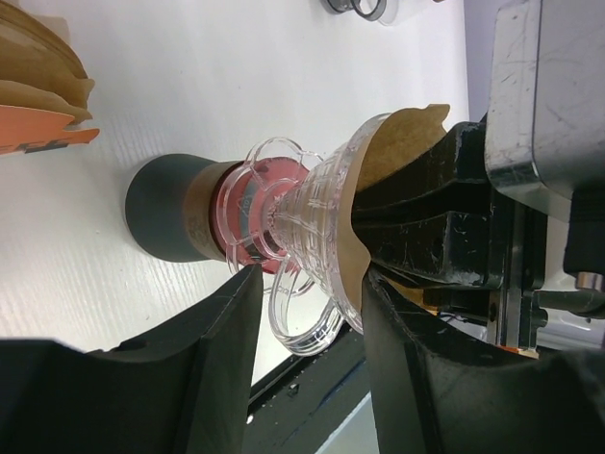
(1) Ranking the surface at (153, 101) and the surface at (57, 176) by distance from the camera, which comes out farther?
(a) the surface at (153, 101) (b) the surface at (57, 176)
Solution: a
